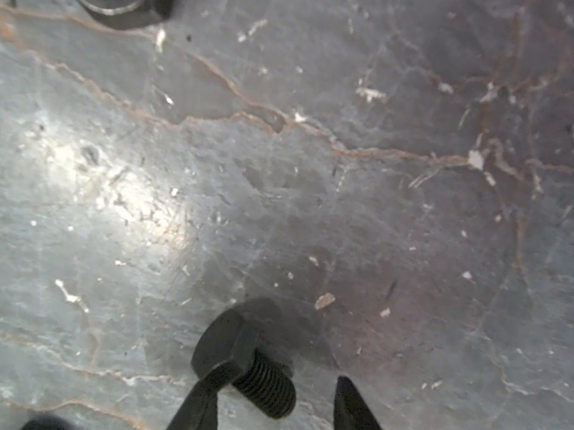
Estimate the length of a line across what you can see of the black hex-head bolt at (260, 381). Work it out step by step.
Physical size ~ 3.4 cm
Edges: (204, 332), (292, 410)
Size in the image = sqrt((292 - 204)**2 + (410 - 332)**2) = 118 px
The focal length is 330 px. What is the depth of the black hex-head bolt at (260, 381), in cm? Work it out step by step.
Distance = focal length * physical size / size in the image = 330 * 3.4 / 118 = 9.5 cm
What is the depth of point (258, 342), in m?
0.10
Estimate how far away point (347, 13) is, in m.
0.08
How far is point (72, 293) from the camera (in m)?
0.10
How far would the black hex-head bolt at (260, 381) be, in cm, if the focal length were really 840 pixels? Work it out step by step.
Distance = focal length * physical size / size in the image = 840 * 3.4 / 118 = 24.2 cm
